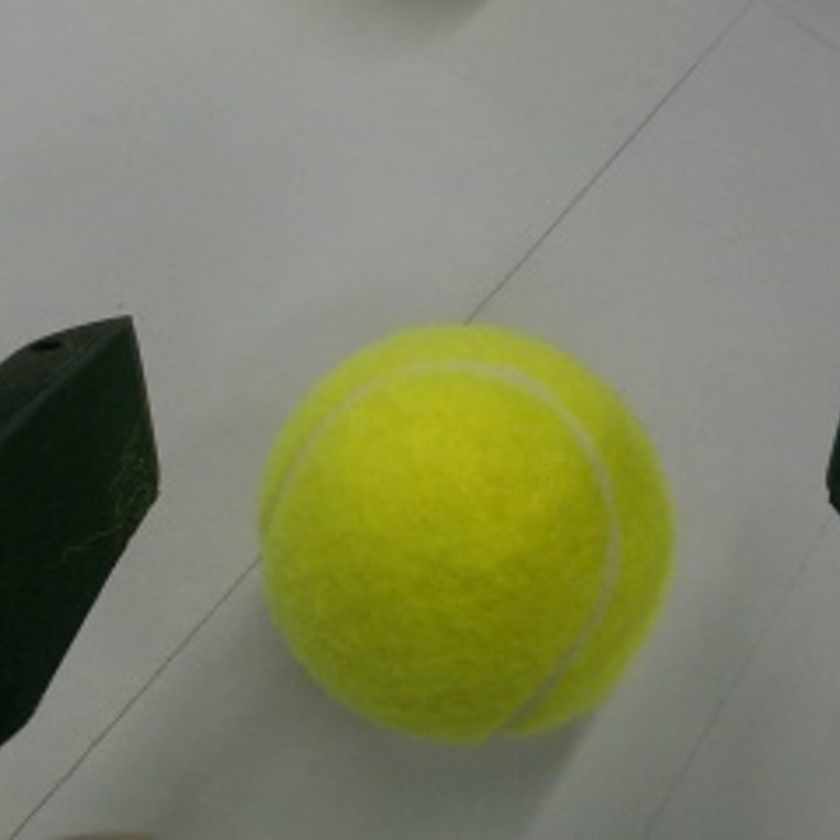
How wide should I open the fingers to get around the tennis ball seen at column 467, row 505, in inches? About 2.4 inches, judging by the image.
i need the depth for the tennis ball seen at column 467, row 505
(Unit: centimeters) Looks like 9.6 centimeters.
